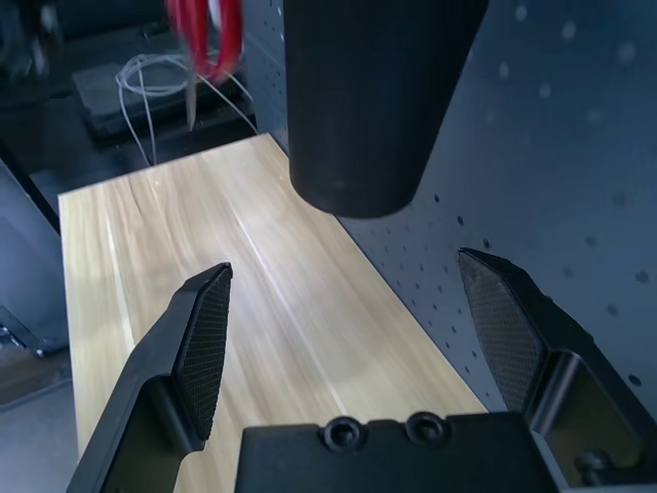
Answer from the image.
Q: Do you think the surface at (315, 458) or the surface at (56, 348) is closer to the camera?
A: surface at (315, 458)
Q: Give the 3D distance separating the surface at (56, 348) and the surface at (589, 318). [meters] Number only.
A: 1.070
Q: Relative to the camera, is the surface at (148, 104) nearer than the surface at (589, 318)? Reply YES or NO.
A: NO
Q: depth of the surface at (287, 373)
[meters] Number only.
A: 0.331
Q: Between the surface at (166, 236) and the surface at (486, 96), which is at greater depth?
A: surface at (166, 236)
